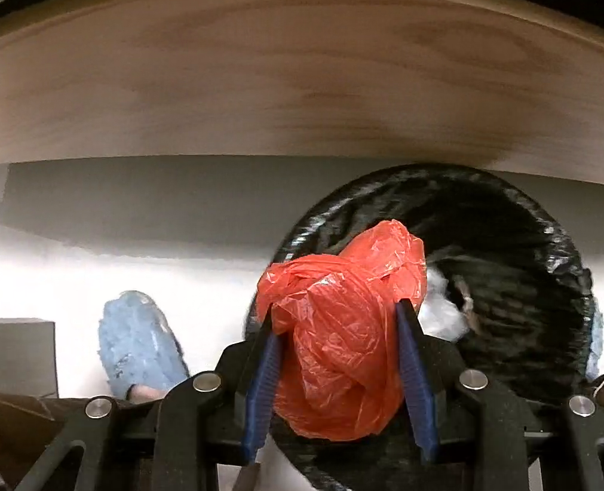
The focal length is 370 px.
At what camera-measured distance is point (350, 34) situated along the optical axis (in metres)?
0.131

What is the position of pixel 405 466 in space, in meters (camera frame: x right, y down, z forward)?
(0.087, 0.198, 0.274)

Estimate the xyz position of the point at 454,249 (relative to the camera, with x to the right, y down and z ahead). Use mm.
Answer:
(153, 5, 346)

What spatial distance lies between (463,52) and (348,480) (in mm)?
286

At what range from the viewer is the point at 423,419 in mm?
72

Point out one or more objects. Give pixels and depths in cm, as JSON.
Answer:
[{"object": "black liner", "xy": [539, 253], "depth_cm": 26.4}, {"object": "crumpled red plastic bag", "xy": [342, 331], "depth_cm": 10.3}]

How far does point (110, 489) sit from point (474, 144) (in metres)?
0.259

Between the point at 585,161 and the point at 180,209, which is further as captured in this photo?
the point at 180,209

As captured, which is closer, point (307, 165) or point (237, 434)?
point (237, 434)

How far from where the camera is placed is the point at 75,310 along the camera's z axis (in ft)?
1.685

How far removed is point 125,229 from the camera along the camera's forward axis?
527 millimetres

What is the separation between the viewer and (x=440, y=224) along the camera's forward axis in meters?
0.323

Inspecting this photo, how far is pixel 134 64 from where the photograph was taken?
152 mm

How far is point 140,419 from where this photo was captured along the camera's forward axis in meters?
0.074

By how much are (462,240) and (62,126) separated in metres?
0.356

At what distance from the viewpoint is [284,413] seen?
0.114 meters

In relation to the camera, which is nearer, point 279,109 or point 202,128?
point 279,109

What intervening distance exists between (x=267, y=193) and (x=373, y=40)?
0.400m
